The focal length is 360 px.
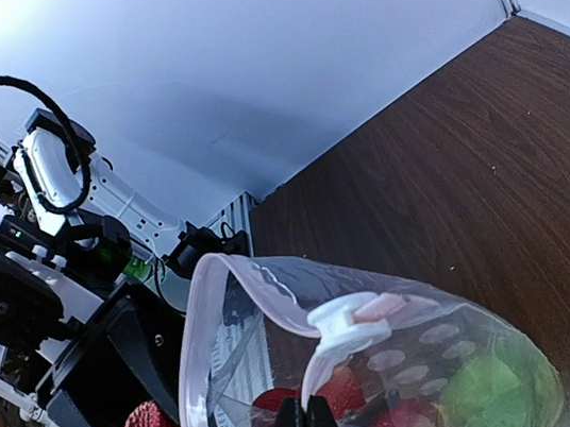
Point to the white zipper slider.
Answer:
[357,318]

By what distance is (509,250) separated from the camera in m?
0.351

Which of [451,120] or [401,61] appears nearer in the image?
[451,120]

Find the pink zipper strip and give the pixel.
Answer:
(199, 370)

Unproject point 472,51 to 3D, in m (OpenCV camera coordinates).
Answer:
(0.350, -0.309, 0.570)

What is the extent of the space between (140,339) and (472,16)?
2.554ft

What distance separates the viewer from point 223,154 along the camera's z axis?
2.393 ft

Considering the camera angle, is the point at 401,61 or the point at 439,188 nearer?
the point at 439,188

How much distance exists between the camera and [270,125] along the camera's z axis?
0.700 m

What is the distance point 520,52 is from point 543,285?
0.421 metres

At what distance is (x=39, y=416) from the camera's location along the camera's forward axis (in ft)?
2.524

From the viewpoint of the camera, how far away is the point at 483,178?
424 millimetres

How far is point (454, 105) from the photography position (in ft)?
1.738

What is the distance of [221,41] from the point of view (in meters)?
0.579

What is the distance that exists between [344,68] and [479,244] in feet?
1.387

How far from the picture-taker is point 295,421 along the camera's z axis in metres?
0.076

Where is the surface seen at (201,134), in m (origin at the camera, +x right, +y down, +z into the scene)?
(-0.166, -0.156, 0.692)

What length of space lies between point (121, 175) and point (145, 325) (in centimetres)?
63.4

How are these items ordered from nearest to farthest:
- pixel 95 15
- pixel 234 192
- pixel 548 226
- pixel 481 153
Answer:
pixel 548 226 < pixel 481 153 < pixel 95 15 < pixel 234 192
